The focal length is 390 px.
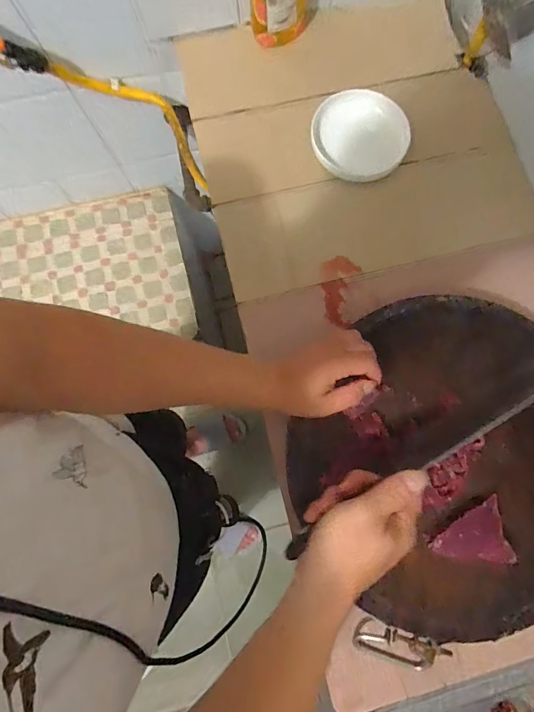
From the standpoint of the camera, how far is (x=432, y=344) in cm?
45.1

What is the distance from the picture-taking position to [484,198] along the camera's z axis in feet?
1.70

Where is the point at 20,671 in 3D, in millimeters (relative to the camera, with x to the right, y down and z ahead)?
(-130, 168, 223)

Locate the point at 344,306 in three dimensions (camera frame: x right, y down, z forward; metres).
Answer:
(0.108, -0.069, 0.521)

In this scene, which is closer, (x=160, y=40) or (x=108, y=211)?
(x=160, y=40)

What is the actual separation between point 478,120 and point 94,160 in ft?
2.53

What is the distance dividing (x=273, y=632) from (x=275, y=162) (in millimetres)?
605

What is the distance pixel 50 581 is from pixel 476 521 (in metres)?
0.39

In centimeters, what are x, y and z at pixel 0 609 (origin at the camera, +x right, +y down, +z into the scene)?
(-13.9, 13.3, 21.9)

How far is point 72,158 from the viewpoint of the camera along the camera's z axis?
2.763 ft

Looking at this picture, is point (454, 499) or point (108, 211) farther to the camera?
point (108, 211)

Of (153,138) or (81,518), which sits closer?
(81,518)

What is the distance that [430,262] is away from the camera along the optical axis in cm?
51.5

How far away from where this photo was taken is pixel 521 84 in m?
0.52

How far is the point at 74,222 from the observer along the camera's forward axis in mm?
961

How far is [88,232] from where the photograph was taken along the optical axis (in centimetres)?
95.4

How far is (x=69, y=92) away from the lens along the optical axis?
0.67 m

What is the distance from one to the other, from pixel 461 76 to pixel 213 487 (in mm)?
735

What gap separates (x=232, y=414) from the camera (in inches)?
49.68

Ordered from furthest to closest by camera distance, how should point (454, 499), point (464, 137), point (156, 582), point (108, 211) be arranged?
point (108, 211) > point (464, 137) > point (454, 499) > point (156, 582)

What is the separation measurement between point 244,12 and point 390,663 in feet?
3.15

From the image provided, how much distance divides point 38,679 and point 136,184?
95.0 centimetres

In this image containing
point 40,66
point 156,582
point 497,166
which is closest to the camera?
point 156,582
